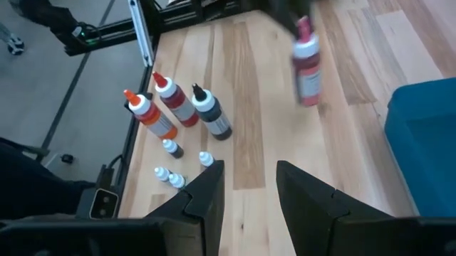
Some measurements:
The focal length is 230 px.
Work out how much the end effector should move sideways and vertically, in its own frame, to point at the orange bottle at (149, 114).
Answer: left by 12.7 cm / down by 4.4 cm
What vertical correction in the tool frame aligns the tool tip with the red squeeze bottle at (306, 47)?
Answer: up by 5.2 cm
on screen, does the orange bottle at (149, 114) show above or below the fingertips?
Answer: above
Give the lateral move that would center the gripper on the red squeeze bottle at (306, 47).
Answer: right by 7.3 cm
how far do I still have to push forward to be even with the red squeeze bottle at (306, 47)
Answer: 16.6 cm
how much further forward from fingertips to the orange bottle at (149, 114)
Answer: 23.2 cm
